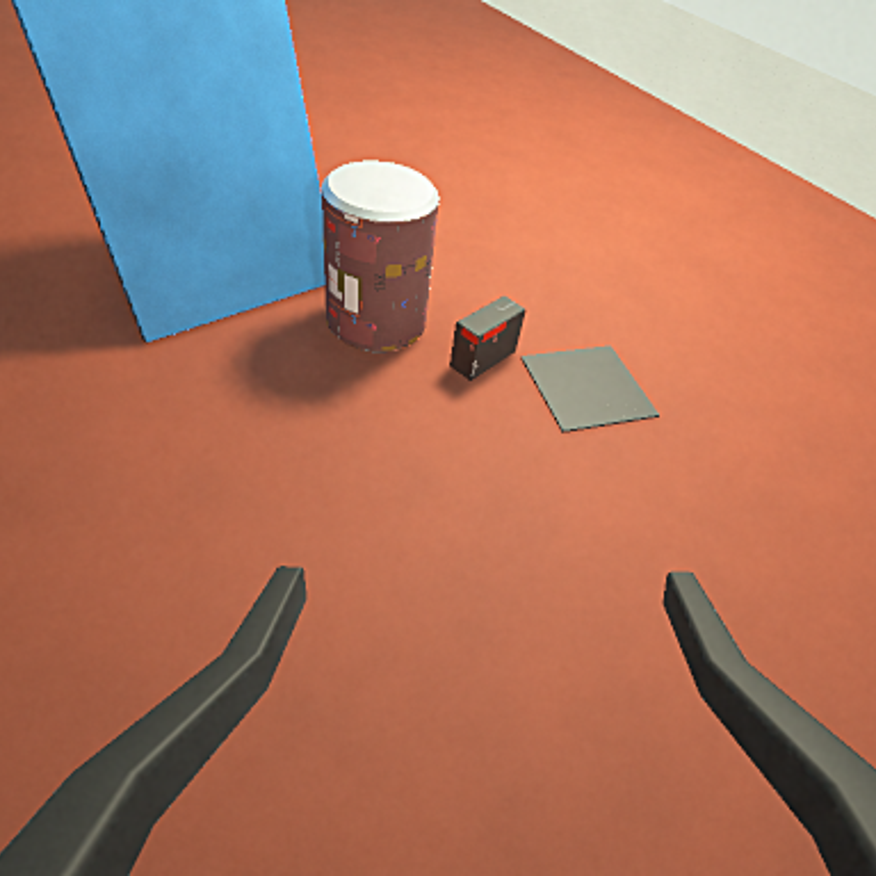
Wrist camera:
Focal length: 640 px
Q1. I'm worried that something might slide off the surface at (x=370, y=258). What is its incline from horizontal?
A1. 90°

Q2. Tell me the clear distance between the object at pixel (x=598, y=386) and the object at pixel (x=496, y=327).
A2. 7 mm

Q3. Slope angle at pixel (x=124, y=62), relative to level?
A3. 72°

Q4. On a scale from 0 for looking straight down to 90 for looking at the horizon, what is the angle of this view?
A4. 43°

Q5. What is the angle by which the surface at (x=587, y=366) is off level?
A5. 0°

